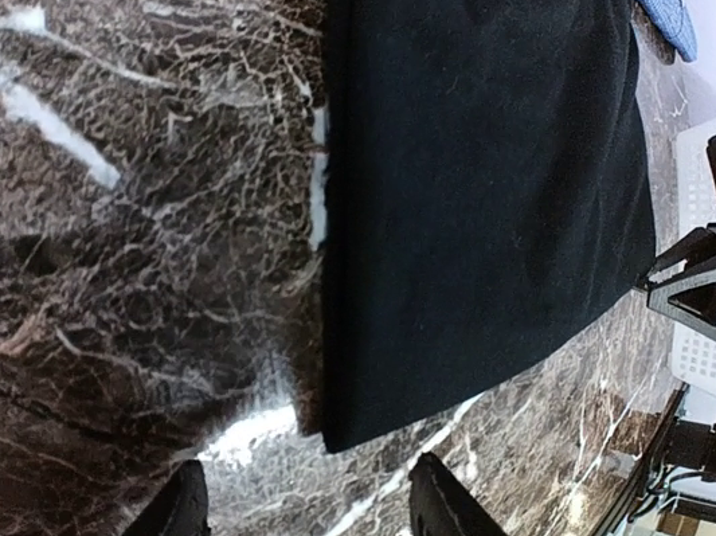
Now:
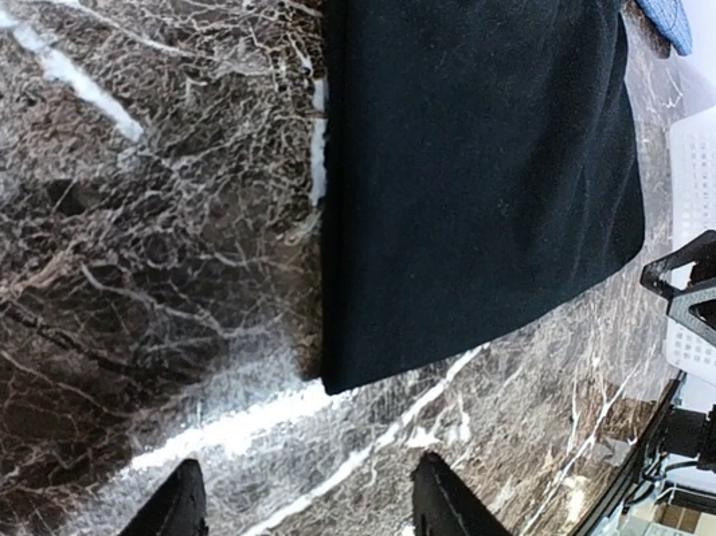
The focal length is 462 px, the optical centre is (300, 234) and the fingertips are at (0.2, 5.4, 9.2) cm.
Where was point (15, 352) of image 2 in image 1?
out of view
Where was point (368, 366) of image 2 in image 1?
[373, 418]
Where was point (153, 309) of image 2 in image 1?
[138, 374]
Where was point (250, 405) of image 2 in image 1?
[246, 464]
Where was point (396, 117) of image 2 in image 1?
[405, 151]
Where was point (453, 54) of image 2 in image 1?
[466, 76]
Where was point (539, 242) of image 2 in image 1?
[553, 275]
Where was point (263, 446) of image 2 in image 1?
[261, 505]
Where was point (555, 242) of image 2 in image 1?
[569, 273]
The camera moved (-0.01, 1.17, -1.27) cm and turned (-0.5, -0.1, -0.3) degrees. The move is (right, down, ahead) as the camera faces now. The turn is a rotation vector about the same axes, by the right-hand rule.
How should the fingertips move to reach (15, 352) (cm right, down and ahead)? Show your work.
In image 1: out of view, so can't triangulate
Estimated depth ≈ 8.9 cm
Right of the camera ≈ -6.5 cm
Down from the camera ≈ 2.7 cm
From the fingertips = (right, down, depth) − fingertips = (-6.5, 2.7, 8.9) − (0.2, 5.4, 9.2) = (-6.7, -2.7, -0.3) cm
Between the fingers? no
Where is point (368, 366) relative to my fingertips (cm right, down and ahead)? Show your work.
In image 1: (373, 418)
Lens distortion: too large to triangulate
Estimated depth ≈ 13.4 cm
Right of the camera ≈ 2.0 cm
Down from the camera ≈ 4.0 cm
From the fingertips = (right, down, depth) − fingertips = (2.0, 4.0, 13.4) − (0.2, 5.4, 9.2) = (1.8, -1.4, 4.2) cm
Between the fingers? no
